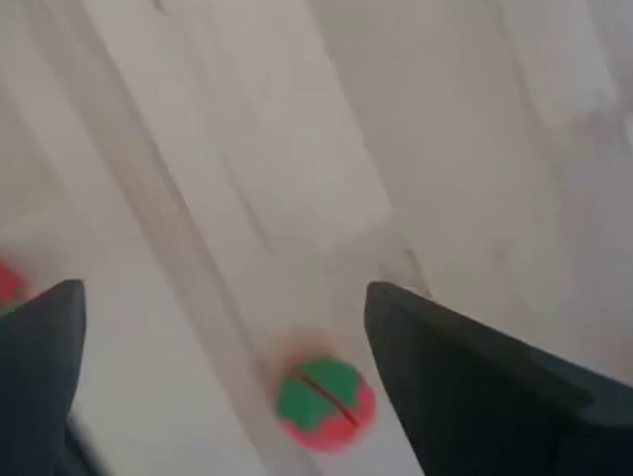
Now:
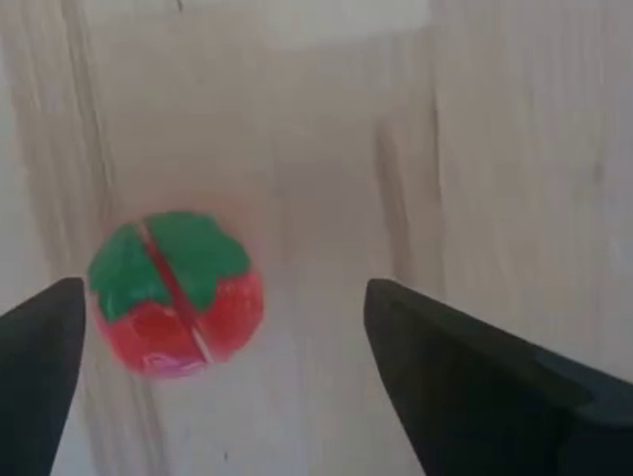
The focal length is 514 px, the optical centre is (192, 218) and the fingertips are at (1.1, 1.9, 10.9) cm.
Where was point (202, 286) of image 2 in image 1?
[351, 398]
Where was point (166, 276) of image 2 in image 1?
[331, 400]
